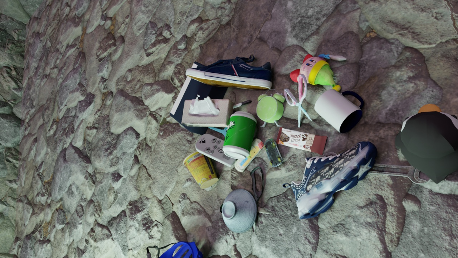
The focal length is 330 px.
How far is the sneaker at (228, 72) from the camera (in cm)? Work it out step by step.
Edge pixels: (185, 73), (272, 73)
Real size across the line of sight ≈ 29.1 cm
Apparent size = 272 - 185 = 87 px
Depth = focal length · real size / apparent size = 330 · 29.1 / 87 = 110.4 cm
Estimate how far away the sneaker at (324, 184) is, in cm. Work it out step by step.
Edge pixels: (297, 214), (375, 146)
Real size across the line of sight ≈ 26.8 cm
Apparent size = √((375 - 297)² + (214 - 146)²) = 103 px
Depth = focal length · real size / apparent size = 330 · 26.8 / 103 = 85.9 cm
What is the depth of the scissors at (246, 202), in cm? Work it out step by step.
Edge pixels: (264, 178), (223, 220)
Real size across the line of sight ≈ 18.8 cm
Apparent size = √((264 - 223)² + (220 - 178)²) = 59 px
Depth = focal length · real size / apparent size = 330 · 18.8 / 59 = 105.2 cm
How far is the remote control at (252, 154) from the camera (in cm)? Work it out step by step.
Edge pixels: (261, 140), (236, 170)
Real size across the line of sight ≈ 12.5 cm
Apparent size = √((261 - 236)² + (170 - 140)²) = 39 px
Depth = focal length · real size / apparent size = 330 · 12.5 / 39 = 105.8 cm
